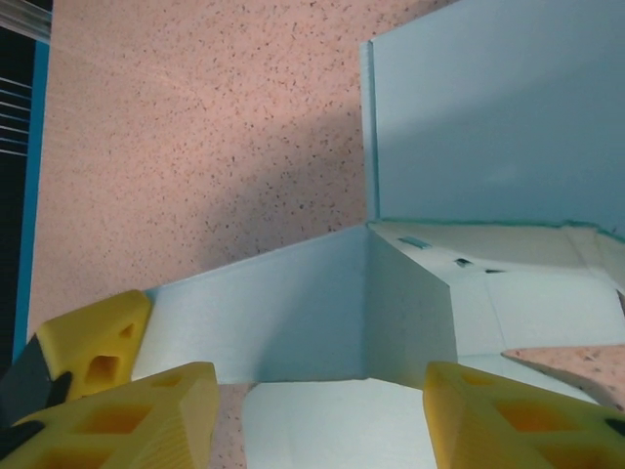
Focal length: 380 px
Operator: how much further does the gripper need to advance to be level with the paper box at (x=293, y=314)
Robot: The paper box at (x=293, y=314): 1.4 cm.
